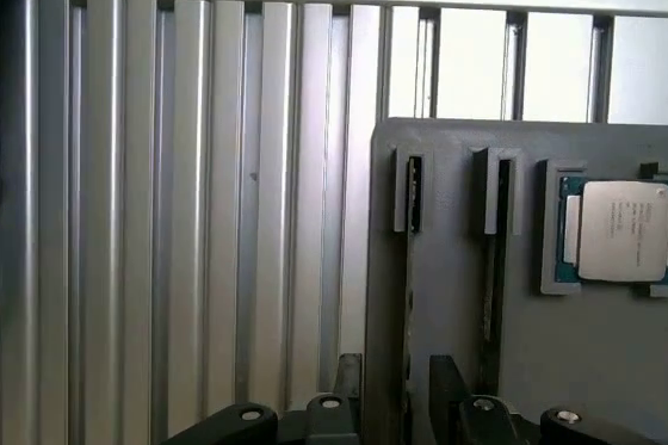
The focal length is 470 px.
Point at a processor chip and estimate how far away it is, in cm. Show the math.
Position in the image: (625, 223)
Edges: (622, 280), (628, 181)
Span in the image = sqrt((628 - 622)^2 + (280 - 181)^2) = 99 px
Actual span ≈ 4.2 cm
Distance from the camera = focal length * actual span / span in the image = 470 * 4.2 / 99 = 19.9 cm
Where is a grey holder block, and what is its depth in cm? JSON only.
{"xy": [554, 168], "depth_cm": 19.9}
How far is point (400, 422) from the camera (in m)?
0.21
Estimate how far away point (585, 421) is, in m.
0.10
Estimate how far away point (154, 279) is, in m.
0.22
